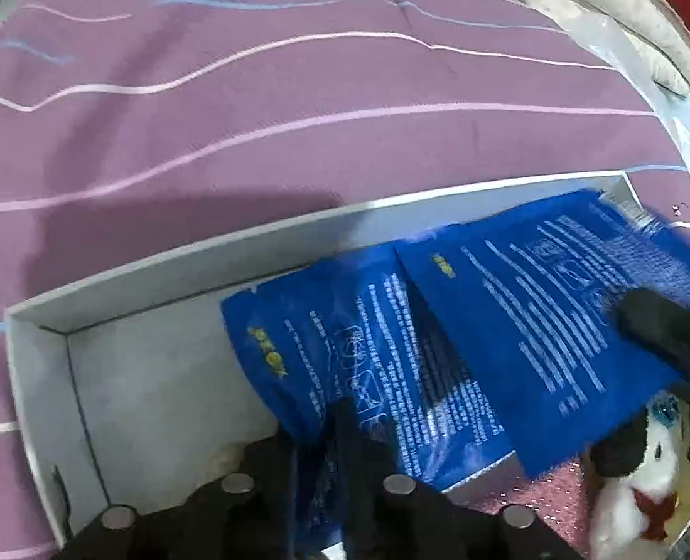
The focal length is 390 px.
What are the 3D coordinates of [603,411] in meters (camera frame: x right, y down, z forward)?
(0.073, 0.034, 0.085)

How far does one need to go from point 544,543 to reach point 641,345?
7.2 centimetres

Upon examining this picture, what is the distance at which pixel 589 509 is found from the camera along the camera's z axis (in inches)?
4.51

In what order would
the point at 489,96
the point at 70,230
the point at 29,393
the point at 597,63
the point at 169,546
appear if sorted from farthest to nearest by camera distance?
the point at 597,63 > the point at 489,96 > the point at 70,230 > the point at 29,393 > the point at 169,546

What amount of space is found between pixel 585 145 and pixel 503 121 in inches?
2.35

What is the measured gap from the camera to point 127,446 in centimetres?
10.7

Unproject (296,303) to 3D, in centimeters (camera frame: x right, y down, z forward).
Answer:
(-1.6, 0.8, 12.7)

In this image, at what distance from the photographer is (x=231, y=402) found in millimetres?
118

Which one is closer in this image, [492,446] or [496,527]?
[496,527]

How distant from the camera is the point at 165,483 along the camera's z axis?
0.106 m

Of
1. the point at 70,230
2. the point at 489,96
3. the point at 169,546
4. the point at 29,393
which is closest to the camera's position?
the point at 169,546

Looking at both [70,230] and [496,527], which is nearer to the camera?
[496,527]

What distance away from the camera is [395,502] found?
0.068 m

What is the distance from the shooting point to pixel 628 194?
0.505 ft

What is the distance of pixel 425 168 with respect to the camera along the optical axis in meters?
0.142

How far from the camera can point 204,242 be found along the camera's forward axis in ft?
0.323

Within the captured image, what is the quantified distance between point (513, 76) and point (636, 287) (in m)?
0.126

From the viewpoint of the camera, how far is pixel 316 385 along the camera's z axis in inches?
4.43

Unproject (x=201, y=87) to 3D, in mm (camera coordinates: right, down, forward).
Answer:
(-54, -77, 131)

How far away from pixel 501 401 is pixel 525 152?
0.380 ft

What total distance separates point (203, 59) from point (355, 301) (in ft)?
0.379

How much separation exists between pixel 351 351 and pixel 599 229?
11.0 cm

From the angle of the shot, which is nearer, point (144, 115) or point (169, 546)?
point (169, 546)
